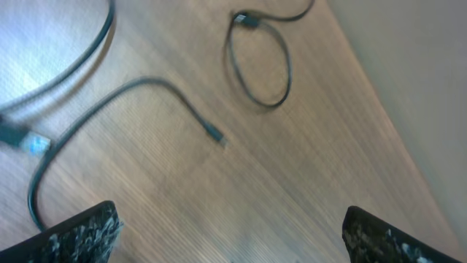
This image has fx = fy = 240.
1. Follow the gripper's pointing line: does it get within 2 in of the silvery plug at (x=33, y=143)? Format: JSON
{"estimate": false}
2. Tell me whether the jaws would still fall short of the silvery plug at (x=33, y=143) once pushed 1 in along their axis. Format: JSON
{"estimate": true}
